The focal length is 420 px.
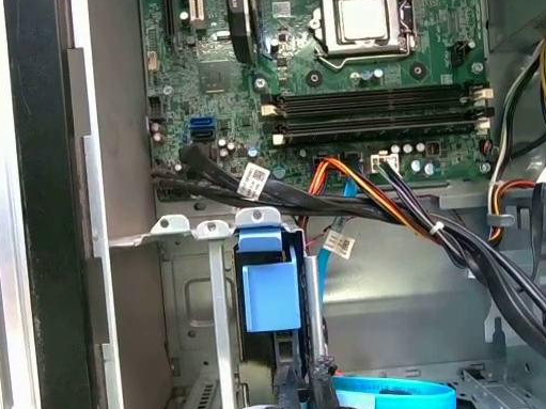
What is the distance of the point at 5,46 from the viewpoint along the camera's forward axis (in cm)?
14.8

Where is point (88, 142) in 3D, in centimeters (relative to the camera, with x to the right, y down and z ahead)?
(-6.6, -2.2, 15.3)

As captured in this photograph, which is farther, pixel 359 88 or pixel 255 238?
pixel 359 88

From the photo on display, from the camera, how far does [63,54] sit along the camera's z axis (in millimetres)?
149

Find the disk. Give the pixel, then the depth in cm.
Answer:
(268, 285), 16.4 cm

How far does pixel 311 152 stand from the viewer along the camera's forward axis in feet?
0.990

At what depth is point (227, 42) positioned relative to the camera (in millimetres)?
306

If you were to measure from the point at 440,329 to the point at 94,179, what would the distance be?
0.276 meters

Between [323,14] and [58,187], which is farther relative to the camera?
[323,14]

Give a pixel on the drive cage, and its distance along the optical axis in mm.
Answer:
(186, 313), 315 mm

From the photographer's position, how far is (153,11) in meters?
0.306

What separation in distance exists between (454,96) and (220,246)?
220 mm

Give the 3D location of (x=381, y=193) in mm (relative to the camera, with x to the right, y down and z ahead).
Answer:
(65, -6, 252)

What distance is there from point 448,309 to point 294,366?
19.8 cm

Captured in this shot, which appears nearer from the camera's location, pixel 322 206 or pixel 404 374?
pixel 322 206

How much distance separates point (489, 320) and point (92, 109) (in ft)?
0.825

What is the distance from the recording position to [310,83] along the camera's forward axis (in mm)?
304

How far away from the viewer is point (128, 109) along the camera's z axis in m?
0.259

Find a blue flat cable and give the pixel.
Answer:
(394,395)

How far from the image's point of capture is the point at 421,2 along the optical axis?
12.09 inches
